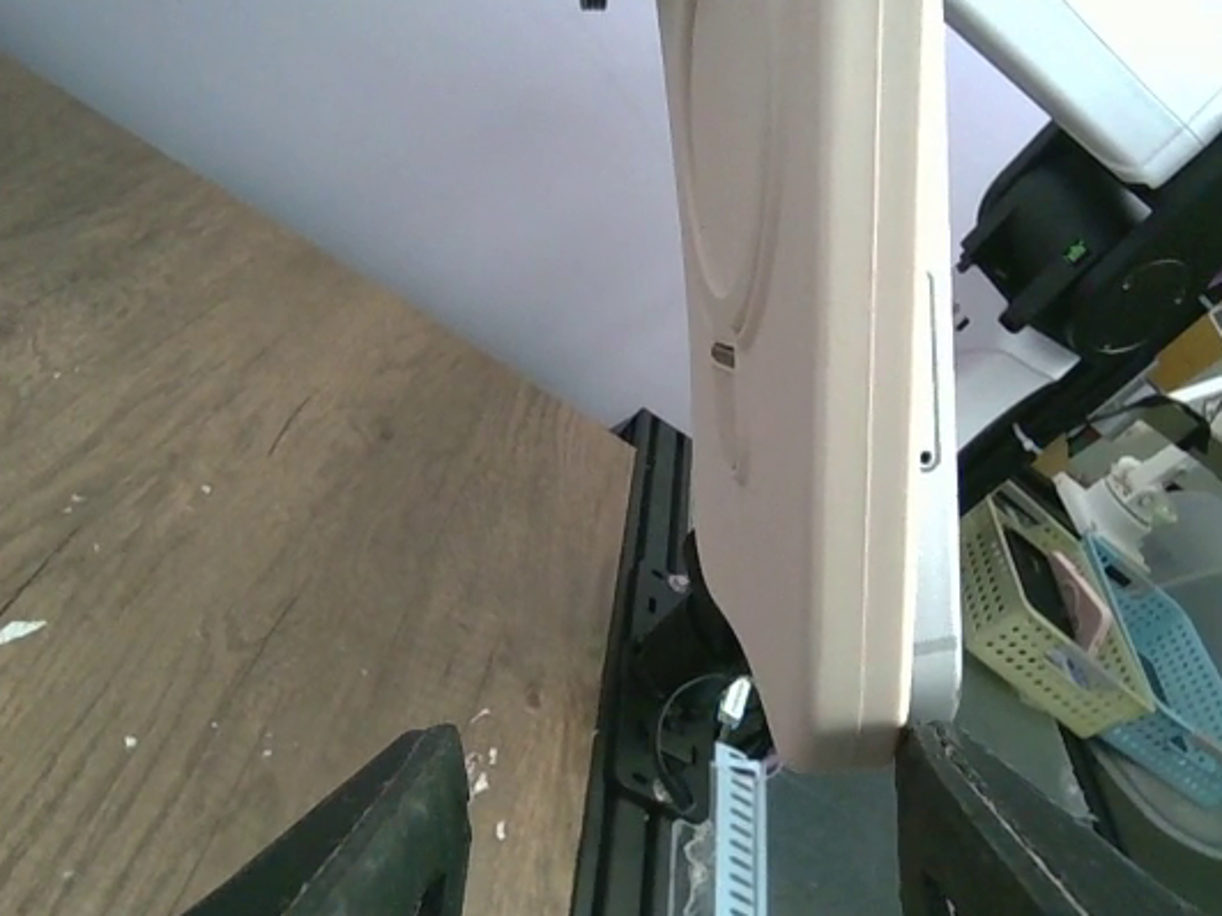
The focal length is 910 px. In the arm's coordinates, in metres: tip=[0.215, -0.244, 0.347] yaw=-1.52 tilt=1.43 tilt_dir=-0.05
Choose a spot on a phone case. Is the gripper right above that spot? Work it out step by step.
Phone case: pixel (815, 330)
Where the gripper would land: below the image
Error right in the image ≈ -0.013 m
Error up in the image ≈ 0.020 m
Image right, in the arm's axes = (cos(yaw), sin(yaw)) = (cos(-1.52), sin(-1.52)) = (0.051, -0.999)
Image up, in the arm's axes = (-sin(yaw), cos(yaw)) = (0.999, 0.051)
Move = error right × image right + error up × image up = -0.013 × (0.051, -0.999) + 0.020 × (0.999, 0.051) = (0.019, 0.014) m
New position = tip + move = (0.215, -0.244) + (0.019, 0.014) = (0.234, -0.230) m
Distance to move = √(0.019² + 0.014²) = 0.024 m
Lined up (within 0.02 m)? 0.024 ≥ 0.02, so no
